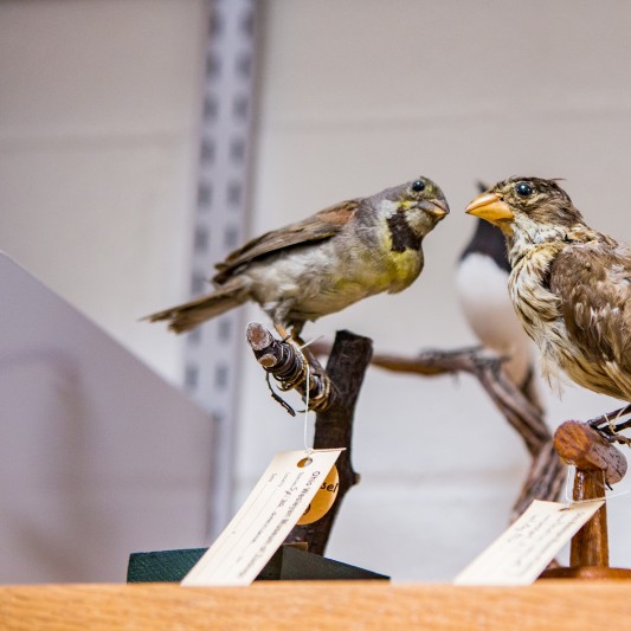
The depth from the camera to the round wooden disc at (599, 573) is 52.7 centimeters.
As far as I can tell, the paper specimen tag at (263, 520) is 52.7 centimeters from the camera.
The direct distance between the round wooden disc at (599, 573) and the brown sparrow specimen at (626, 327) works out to 8.9 centimeters.
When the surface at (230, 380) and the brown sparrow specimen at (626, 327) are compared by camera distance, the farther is the surface at (230, 380).
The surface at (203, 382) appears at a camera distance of 83.9 centimeters.
